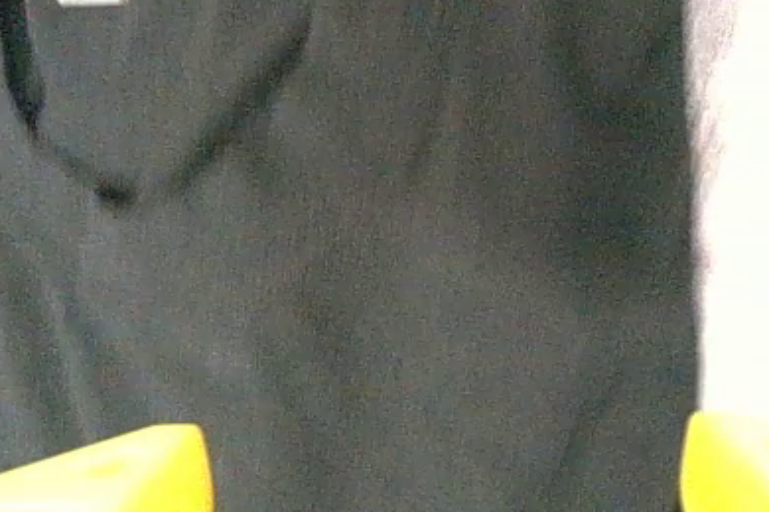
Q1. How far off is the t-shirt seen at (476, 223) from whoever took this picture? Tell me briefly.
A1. About 16.0 centimetres from the camera.

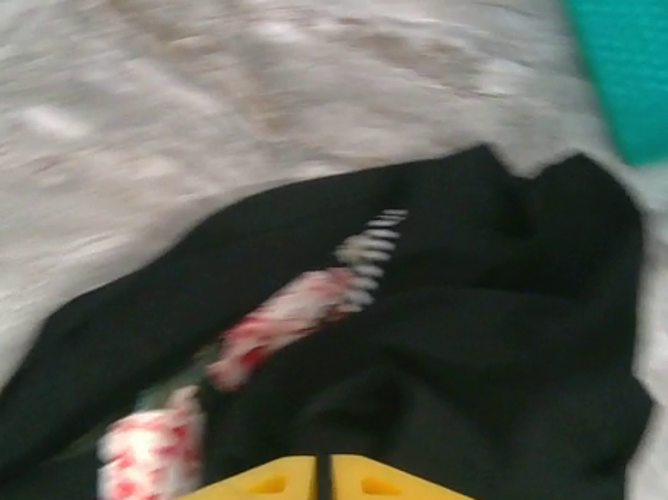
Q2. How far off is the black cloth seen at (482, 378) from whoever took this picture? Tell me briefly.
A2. About 25.1 centimetres from the camera.

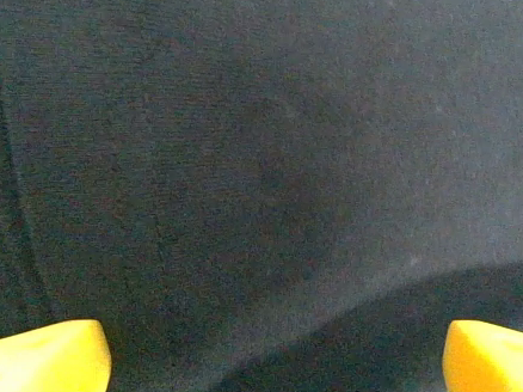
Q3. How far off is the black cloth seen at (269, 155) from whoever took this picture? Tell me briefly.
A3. About 10.6 centimetres from the camera.

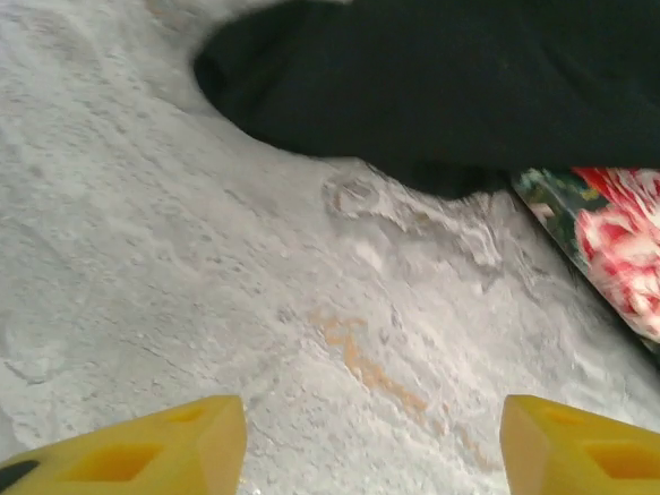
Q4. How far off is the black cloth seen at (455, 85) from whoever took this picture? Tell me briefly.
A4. About 21.3 centimetres from the camera.

